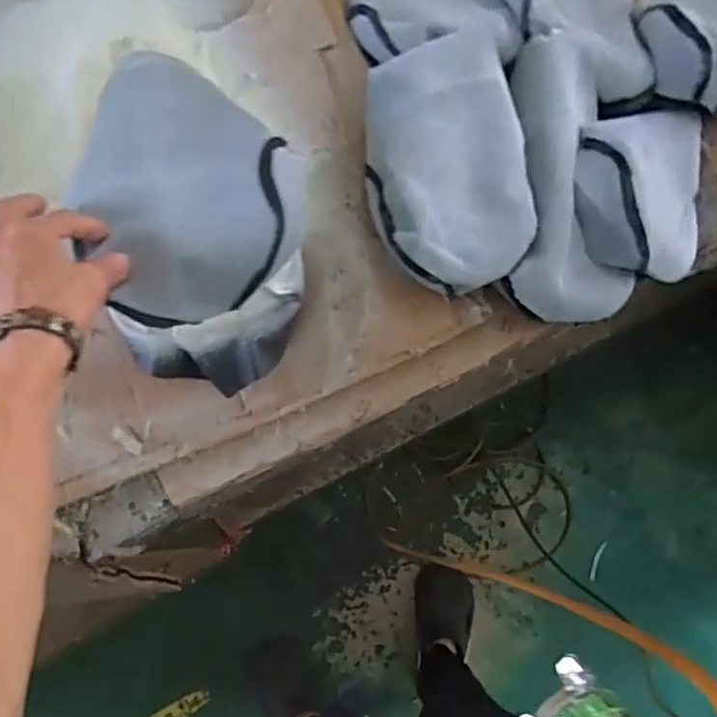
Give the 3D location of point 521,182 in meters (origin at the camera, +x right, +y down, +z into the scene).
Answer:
(0.171, -0.174, 0.727)

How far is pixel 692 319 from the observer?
1486 millimetres

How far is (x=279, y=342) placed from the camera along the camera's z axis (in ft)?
2.225

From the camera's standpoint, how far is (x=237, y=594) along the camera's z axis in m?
1.345

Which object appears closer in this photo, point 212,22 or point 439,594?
point 212,22

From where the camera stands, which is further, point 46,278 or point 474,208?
point 474,208

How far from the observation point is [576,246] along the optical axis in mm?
731

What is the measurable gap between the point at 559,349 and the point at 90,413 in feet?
3.124

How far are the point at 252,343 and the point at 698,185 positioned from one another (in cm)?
57.9

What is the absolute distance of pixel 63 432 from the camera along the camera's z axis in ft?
2.281

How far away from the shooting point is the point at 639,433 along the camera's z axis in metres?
1.537

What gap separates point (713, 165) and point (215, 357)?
665 millimetres

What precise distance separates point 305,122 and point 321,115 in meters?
0.020

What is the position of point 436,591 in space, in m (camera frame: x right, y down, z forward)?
(0.169, 0.513, 1.341)

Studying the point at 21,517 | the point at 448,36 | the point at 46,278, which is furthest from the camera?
the point at 448,36

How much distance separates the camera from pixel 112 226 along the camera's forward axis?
570 mm

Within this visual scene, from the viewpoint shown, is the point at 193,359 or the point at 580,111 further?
the point at 580,111

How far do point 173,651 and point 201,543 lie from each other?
30.6 centimetres

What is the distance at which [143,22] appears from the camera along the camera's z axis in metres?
0.826

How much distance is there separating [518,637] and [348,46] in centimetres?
112.5

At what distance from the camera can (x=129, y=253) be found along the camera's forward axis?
560 millimetres

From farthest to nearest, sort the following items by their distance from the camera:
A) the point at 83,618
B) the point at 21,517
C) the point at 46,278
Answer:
the point at 83,618, the point at 46,278, the point at 21,517

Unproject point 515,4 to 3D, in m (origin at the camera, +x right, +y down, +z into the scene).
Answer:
(0.172, -0.373, 0.797)
